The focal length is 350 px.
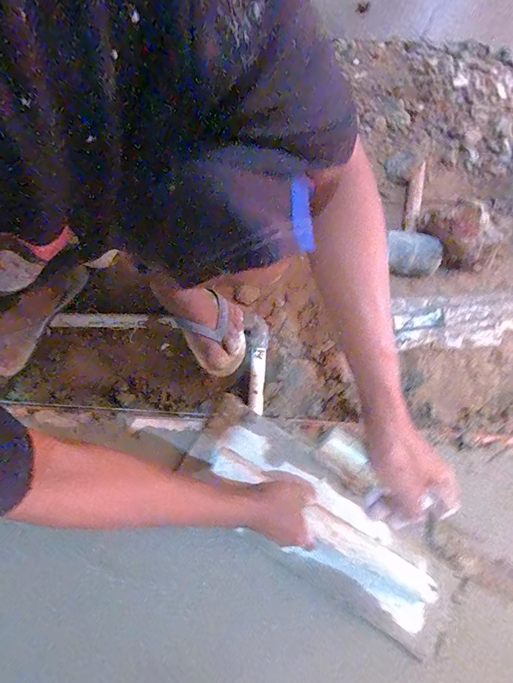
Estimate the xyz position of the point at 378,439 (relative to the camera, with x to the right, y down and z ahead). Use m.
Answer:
(0.116, 0.093, 0.336)

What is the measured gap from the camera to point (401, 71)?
787 millimetres

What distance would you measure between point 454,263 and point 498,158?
308 mm

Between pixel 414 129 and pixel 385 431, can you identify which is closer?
pixel 385 431

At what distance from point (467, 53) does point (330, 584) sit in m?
1.096

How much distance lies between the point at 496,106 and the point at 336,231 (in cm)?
73.1

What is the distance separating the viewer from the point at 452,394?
62.3cm

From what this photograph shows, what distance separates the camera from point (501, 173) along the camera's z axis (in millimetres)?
729

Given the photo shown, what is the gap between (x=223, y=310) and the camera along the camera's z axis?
61.7 cm

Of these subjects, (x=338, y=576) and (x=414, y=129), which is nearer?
(x=338, y=576)

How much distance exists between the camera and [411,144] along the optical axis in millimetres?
756

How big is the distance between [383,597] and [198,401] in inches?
16.57

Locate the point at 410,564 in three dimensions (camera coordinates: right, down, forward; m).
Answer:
(0.222, 0.322, 0.506)

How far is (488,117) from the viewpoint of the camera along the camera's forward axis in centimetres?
74.4

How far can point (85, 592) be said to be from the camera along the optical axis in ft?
1.347

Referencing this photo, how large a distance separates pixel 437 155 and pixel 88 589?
95.6 centimetres

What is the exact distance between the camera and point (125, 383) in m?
0.667

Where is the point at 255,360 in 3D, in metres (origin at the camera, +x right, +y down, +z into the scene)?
(-0.002, 0.034, 0.634)

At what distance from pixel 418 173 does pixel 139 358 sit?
2.163 ft

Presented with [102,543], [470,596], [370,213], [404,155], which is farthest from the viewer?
[404,155]

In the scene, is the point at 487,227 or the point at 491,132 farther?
the point at 491,132

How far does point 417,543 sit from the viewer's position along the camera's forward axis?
52.5 cm

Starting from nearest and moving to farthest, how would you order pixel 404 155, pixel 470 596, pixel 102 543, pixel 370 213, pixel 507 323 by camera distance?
pixel 370 213 → pixel 102 543 → pixel 470 596 → pixel 507 323 → pixel 404 155
